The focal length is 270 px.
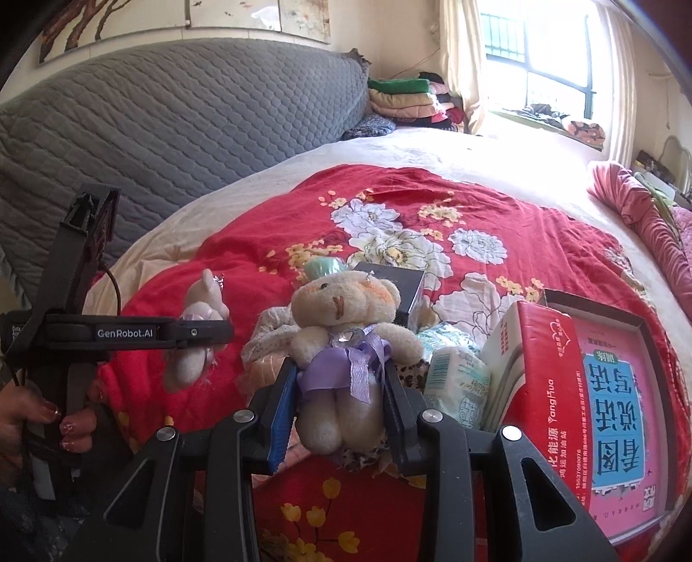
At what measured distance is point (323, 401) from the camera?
3.80 inches

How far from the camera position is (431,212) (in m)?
0.491

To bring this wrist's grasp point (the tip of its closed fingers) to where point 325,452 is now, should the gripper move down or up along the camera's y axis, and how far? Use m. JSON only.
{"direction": "down", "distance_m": 0.024}

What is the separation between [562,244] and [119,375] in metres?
0.750

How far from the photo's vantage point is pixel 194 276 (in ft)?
1.205

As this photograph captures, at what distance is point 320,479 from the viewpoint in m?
0.172

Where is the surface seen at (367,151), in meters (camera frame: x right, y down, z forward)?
(0.101, -0.542, 0.895)

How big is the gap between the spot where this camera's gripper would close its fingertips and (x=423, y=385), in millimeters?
75

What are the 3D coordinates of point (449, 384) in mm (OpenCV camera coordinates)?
(69, 56, 154)

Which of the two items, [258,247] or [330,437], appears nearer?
[330,437]

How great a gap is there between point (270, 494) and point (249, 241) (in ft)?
1.212

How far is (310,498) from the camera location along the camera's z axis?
162 mm

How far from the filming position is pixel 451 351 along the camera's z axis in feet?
0.547

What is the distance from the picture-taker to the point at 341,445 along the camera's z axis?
9.3 centimetres

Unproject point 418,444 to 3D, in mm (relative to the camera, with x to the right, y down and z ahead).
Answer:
(24, 45, 70)

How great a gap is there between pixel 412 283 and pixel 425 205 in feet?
1.089

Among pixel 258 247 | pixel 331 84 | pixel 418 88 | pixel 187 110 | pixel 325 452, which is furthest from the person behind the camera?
pixel 418 88

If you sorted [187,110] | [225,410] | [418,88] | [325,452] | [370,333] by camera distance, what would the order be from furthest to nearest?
[418,88], [187,110], [225,410], [370,333], [325,452]

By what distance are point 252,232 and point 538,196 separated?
2.495 feet

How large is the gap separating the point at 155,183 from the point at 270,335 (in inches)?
22.94

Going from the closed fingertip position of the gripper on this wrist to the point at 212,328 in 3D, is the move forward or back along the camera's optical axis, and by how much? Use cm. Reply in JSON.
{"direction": "forward", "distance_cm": 4.9}

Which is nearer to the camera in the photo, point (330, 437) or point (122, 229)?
point (330, 437)

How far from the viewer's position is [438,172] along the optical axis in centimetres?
70.3

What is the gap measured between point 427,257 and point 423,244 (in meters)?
0.031

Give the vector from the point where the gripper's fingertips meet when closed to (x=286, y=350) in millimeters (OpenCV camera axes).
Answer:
(-49, 11, 97)

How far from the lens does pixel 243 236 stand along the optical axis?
1.403 ft

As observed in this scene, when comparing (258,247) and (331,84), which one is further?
(331,84)
